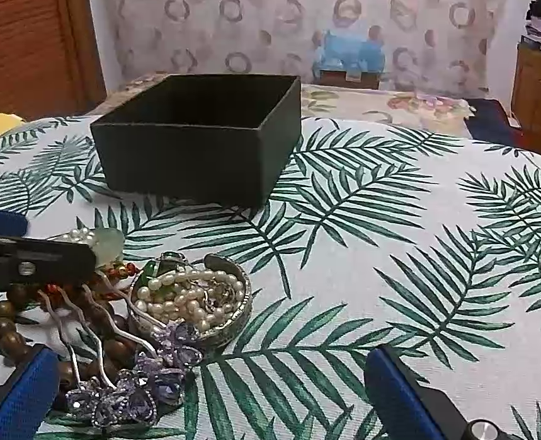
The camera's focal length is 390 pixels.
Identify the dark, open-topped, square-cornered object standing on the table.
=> It is an empty-looking black box.
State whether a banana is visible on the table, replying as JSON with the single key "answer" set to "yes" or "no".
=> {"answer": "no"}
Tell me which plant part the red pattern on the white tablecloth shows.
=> Leaves, but they're green, not red.
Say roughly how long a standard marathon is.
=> A standard marathon is about 42.2 kilometres, or 26.2 miles, long.
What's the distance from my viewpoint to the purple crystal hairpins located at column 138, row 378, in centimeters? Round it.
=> I'd say 14 centimeters.
